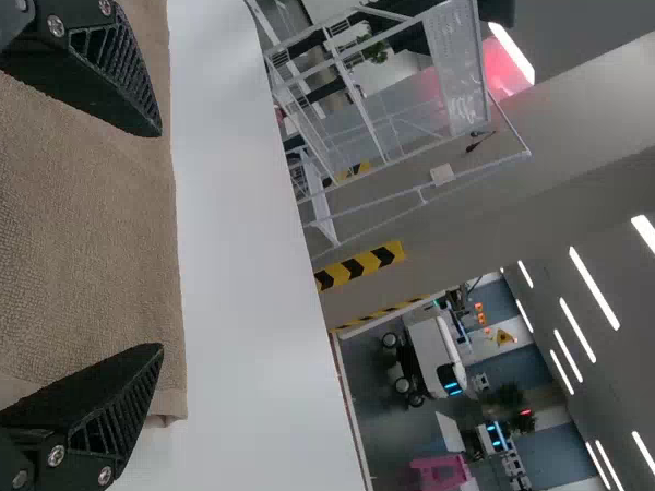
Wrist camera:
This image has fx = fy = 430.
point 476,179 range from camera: 2.283 m.
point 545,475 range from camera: 8.255 m.
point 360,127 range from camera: 2.621 m.
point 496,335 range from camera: 8.304 m.
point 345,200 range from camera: 2.685 m.
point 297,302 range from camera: 0.581 m.
